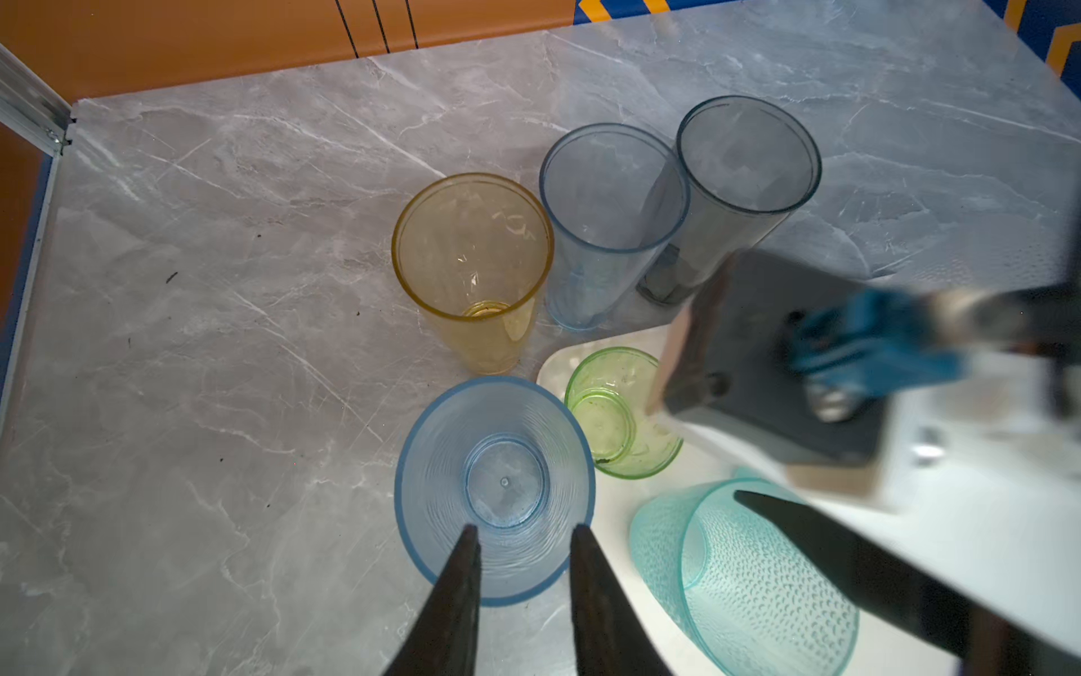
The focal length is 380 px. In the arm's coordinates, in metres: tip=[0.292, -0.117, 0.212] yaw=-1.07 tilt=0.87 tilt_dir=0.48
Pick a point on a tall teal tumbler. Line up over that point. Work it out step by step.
Tall teal tumbler: at (718, 543)
Spot straight below the gripper: (515, 518)
Gap right in the picture: about 0.139 m
Gap up in the picture: about -0.013 m
Picture right, in the arm's axes = (cos(yaw), sin(yaw)) = (cos(-1.07), sin(-1.07)) = (0.480, -0.877)
Picture up, in the arm's axes = (-sin(yaw), cos(yaw)) = (0.877, 0.480)
Move = gap right * picture right + gap up * picture up = 0.139 * (0.480, -0.877) + (-0.013) * (0.877, 0.480) = (0.055, -0.128) m
New position = tip + move = (0.292, -0.117) + (0.055, -0.128) = (0.347, -0.245) m
Length of the move = sqrt(0.055^2 + (-0.128)^2) = 0.139 m
Lined up before moving (within 0.02 m)? 0.139 >= 0.02, so no
